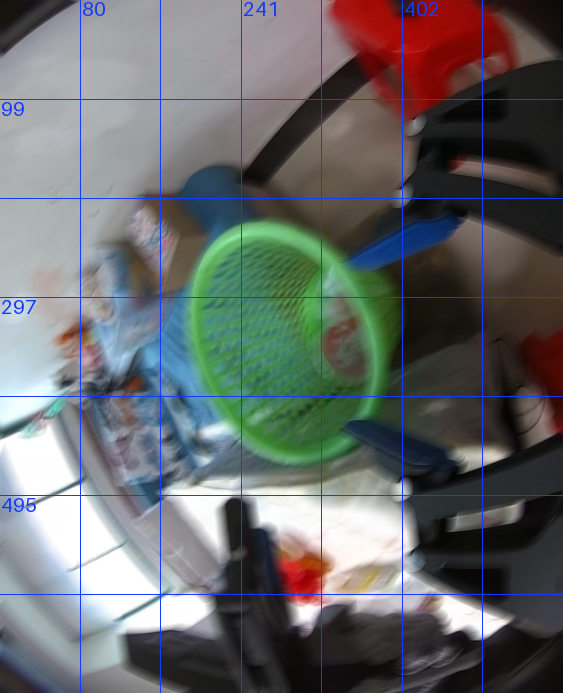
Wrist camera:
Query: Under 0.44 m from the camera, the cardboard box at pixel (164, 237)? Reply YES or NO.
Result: NO.
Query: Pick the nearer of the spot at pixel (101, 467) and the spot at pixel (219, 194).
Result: The spot at pixel (219, 194).
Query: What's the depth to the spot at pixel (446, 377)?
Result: 0.273 m.
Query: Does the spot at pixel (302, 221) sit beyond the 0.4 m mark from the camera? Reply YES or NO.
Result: YES.
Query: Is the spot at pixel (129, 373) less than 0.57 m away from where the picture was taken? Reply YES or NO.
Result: NO.
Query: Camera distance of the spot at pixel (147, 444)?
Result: 1.356 m.
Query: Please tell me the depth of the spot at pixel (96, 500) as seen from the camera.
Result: 1.670 m.
